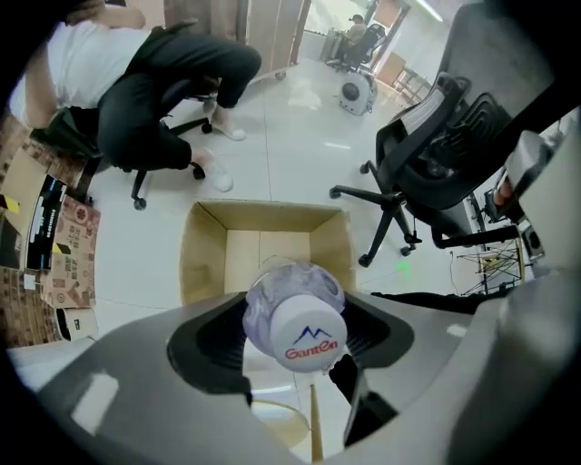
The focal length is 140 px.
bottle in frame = Yes.
